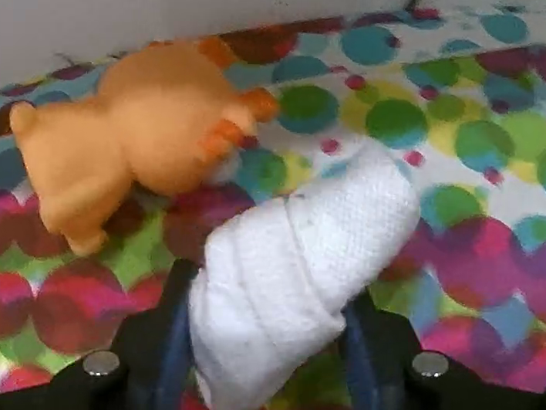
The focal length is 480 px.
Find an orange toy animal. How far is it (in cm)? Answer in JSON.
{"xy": [163, 116], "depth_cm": 13.4}
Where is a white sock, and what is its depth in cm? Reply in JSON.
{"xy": [278, 276], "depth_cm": 9.4}
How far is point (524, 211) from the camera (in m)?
0.145
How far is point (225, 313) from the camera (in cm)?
9.4
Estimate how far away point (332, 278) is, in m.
0.094
